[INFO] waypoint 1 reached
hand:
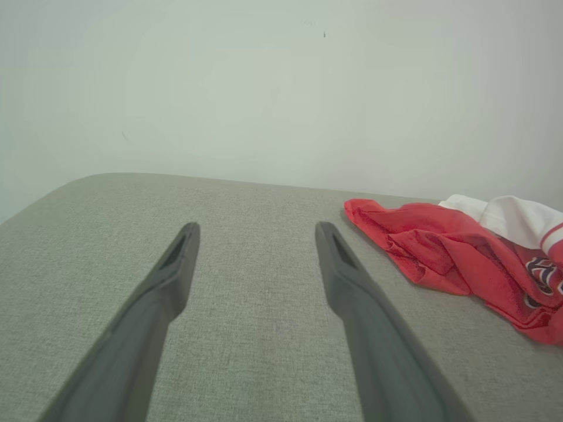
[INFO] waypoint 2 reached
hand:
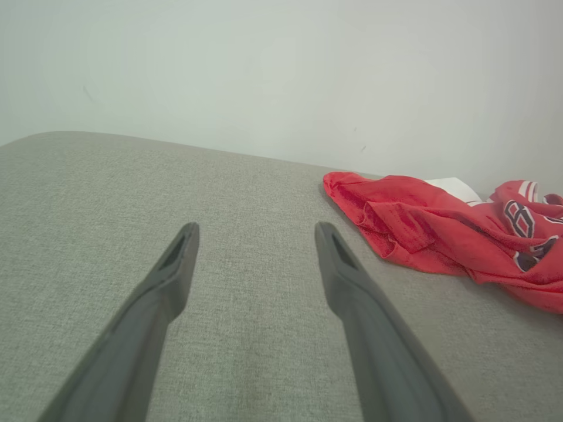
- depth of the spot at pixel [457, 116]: 0.627 meters
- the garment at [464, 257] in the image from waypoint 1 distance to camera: 0.282 meters
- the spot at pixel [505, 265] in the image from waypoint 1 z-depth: 0.271 meters
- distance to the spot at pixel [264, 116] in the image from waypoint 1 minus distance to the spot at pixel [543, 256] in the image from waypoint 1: 0.319 meters
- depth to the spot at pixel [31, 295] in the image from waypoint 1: 0.217 meters
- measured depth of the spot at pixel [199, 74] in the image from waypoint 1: 0.553 meters
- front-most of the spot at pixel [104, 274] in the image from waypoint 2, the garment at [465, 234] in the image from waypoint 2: the spot at pixel [104, 274] in the image from waypoint 2
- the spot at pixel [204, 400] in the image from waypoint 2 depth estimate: 0.151 meters
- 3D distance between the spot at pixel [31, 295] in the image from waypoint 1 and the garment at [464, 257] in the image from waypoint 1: 0.399 meters
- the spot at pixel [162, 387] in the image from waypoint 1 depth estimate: 0.173 meters
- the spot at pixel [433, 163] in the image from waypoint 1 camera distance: 0.656 meters
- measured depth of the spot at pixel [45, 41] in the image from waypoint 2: 0.479 meters
